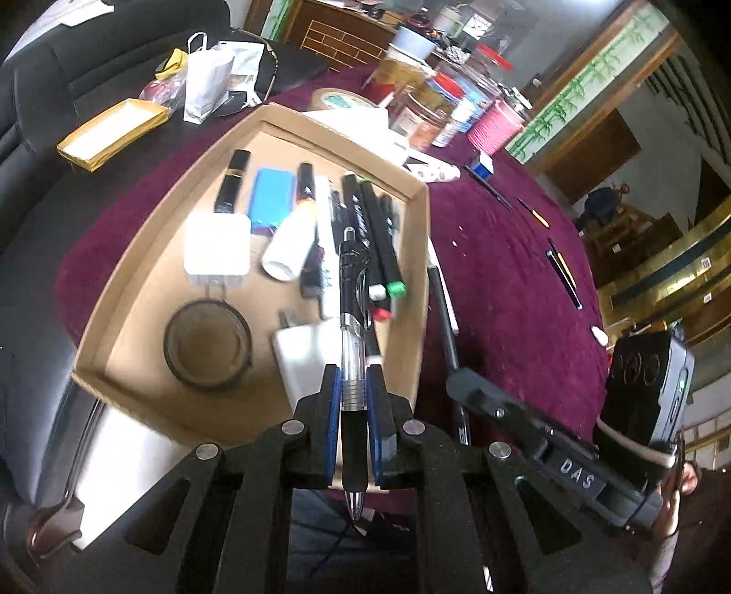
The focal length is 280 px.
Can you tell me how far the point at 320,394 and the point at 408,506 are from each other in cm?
17.3

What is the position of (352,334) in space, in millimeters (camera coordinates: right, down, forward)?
(0, 15, 123)

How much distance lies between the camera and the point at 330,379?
10.6 centimetres

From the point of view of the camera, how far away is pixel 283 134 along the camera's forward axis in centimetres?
26.5

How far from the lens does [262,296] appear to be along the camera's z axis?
0.195m

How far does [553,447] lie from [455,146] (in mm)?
562

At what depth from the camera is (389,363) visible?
0.210 m

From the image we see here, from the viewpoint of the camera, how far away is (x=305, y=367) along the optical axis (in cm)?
16.3

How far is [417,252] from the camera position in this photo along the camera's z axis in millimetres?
252

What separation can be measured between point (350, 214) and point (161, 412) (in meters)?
0.217

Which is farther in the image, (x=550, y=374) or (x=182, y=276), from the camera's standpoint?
(x=550, y=374)

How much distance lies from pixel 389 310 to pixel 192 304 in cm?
14.4

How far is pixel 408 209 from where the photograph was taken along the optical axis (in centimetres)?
30.3

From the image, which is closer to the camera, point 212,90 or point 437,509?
point 437,509

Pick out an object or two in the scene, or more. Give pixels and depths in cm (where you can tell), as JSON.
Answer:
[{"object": "clear pen", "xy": [352, 347]}, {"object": "maroon bench", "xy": [526, 283], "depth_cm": 39.0}, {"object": "cardboard tray", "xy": [423, 256], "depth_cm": 23.9}]

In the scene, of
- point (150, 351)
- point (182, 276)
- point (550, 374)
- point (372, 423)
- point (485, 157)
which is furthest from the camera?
point (485, 157)

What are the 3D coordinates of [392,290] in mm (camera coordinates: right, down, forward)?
(30, -7, 210)

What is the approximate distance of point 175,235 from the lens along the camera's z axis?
18.4 cm
